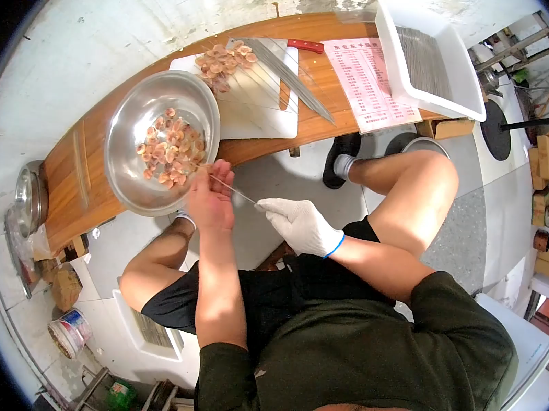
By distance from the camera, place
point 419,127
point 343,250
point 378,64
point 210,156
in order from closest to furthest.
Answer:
point 343,250
point 210,156
point 378,64
point 419,127

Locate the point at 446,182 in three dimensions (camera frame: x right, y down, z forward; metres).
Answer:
(0.325, -0.046, 0.303)

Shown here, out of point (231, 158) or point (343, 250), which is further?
point (231, 158)

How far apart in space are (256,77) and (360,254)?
18.33 inches

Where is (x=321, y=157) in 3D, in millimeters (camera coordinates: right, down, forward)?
(176, -184, 769)

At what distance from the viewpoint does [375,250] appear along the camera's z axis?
0.32 m

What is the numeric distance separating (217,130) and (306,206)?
22.5cm

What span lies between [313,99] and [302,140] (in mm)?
109

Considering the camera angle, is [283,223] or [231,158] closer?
[283,223]

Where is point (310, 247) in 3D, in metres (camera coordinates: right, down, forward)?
(0.057, 0.067, 0.332)

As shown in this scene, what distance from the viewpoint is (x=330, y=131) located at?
467 mm

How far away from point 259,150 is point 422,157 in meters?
0.36

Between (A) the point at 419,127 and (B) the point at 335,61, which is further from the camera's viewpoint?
(A) the point at 419,127

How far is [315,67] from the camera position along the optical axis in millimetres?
459

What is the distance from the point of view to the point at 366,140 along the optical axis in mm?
742

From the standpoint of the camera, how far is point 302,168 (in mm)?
774

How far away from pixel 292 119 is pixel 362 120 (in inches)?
7.03

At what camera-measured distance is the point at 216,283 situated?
0.32 metres

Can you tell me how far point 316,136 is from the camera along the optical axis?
0.47 m

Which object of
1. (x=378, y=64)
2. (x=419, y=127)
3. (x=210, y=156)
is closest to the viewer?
(x=210, y=156)

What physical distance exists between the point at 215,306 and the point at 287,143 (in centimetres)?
37.7

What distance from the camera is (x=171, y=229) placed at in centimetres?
56.6

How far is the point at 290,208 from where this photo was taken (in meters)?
0.34
